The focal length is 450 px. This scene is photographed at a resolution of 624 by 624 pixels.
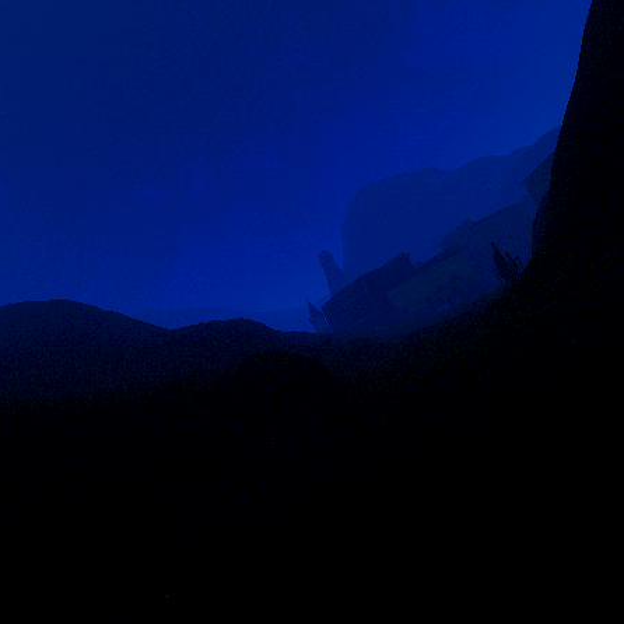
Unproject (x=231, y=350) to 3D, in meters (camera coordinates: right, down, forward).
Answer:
(-6.39, 3.07, 36.33)

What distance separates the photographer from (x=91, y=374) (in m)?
32.6

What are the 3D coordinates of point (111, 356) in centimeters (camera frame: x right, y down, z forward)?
(-1569, 344, 3604)

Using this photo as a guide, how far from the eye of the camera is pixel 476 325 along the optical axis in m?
19.5

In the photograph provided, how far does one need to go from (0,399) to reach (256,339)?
809 inches

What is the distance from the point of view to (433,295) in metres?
66.3

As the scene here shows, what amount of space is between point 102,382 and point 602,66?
32040mm

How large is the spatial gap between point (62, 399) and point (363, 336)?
120 feet

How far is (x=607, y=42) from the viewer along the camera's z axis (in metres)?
14.3

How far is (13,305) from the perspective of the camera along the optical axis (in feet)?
171

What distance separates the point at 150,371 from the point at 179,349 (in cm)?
434

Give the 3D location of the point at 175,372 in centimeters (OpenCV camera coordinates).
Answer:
(-990, 443, 3334)

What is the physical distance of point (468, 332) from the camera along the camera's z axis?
18940mm

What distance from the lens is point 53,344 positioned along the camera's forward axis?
38.4 meters

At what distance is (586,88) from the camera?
593 inches

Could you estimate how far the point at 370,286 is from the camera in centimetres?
7571
